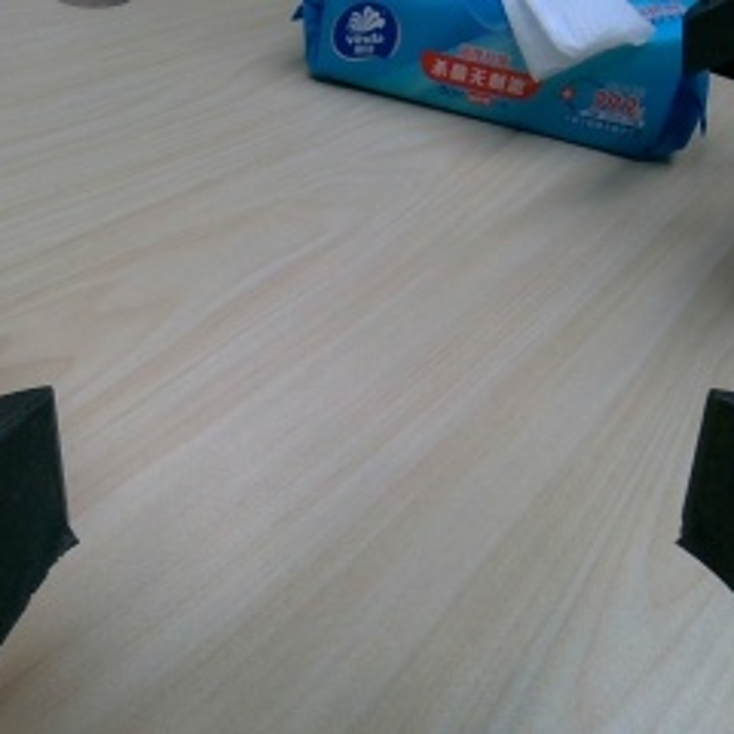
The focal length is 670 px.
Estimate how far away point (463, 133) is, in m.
0.34
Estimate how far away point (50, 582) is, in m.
0.15
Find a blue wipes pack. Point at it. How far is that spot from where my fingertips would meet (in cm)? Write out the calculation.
Where the fingertips would meet: pixel (371, 411), depth ≈ 11.4 cm
Blue wipes pack: pixel (426, 53), depth ≈ 33.2 cm
Ahead = object depth - fingertip depth = 33.2 - 11.4 = 21.8 cm
Right of the fingertips ≈ 4.6 cm
Down from the fingertips ≈ -16.5 cm
Straight-line distance = √(ahead² + right² + down²) = √(21.8² + 4.6² + (-16.5)²) = 27.7 cm
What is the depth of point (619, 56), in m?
0.31
